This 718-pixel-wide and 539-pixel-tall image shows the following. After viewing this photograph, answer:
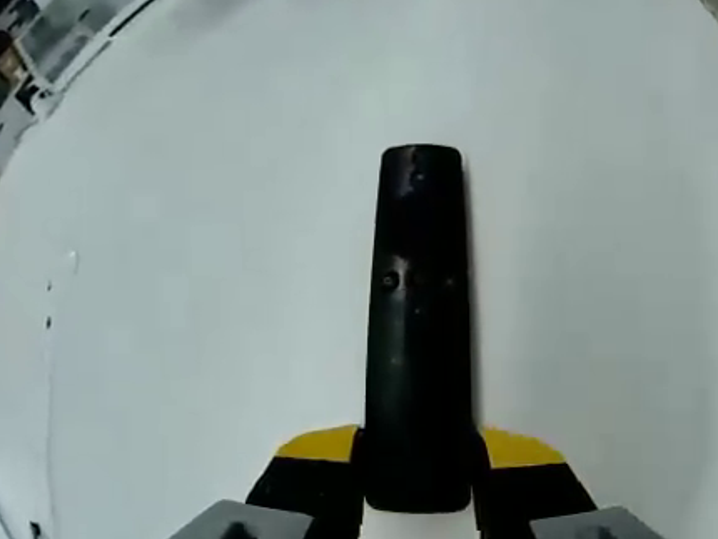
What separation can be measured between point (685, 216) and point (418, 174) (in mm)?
142

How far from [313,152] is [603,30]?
9.49 inches

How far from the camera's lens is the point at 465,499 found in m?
0.095

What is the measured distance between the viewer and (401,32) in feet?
0.689

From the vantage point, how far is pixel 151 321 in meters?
0.173

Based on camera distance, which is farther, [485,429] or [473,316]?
[473,316]

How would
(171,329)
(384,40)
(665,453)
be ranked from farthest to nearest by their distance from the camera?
(384,40) > (171,329) > (665,453)

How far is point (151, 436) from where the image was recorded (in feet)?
0.494

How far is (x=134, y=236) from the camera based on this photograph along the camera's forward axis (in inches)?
7.87

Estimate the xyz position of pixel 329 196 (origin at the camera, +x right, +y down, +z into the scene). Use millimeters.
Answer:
(-15, -36, 171)

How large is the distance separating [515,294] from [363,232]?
2.83 inches

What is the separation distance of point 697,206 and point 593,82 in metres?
0.101

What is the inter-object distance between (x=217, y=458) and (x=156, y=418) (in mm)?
45

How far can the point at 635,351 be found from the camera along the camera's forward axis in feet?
0.364

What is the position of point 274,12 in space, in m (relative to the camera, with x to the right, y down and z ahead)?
(-0.094, -0.241, 0.267)

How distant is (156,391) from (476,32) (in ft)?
0.978

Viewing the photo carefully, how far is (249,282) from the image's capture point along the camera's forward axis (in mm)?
165

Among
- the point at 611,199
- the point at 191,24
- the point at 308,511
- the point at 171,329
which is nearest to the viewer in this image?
the point at 308,511

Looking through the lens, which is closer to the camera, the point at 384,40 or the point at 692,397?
the point at 692,397

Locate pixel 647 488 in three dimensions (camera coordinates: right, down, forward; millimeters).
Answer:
(113, 96, 89)

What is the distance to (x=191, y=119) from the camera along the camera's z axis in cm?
22.8

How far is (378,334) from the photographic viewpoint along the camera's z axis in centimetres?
13.1
